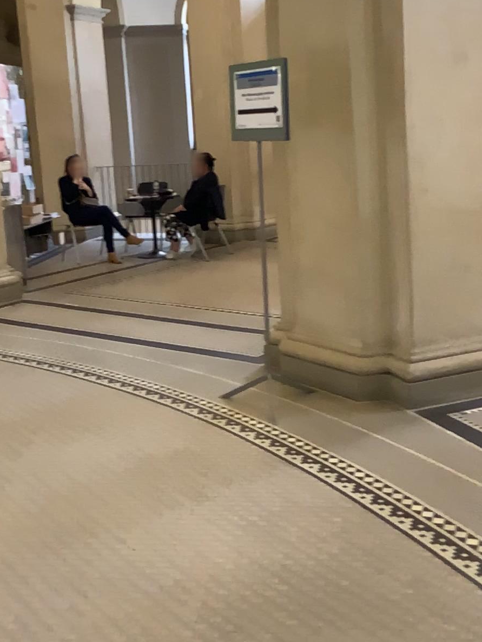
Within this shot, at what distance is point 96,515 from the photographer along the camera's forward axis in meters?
3.47

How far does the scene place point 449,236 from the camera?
14.8ft

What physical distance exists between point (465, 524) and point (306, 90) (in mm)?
2315

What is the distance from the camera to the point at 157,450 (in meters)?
4.09

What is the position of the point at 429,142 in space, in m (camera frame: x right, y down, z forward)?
(0.96, -0.90, 4.35)

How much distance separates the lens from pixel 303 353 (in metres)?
4.85

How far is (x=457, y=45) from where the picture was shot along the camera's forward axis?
14.2ft

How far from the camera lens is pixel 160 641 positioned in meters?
2.64

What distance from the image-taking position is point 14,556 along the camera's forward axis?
126 inches

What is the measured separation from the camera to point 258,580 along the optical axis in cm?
295

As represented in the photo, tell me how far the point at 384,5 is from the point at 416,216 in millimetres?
1075

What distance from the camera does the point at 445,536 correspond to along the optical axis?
3.17 meters

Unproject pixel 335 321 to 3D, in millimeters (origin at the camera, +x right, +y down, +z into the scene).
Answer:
(515, 0, 4729)

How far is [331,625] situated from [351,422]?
1.73 m

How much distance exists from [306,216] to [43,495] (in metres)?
1.98

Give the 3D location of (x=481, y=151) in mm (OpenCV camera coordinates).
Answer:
(1274, -899, 4535)
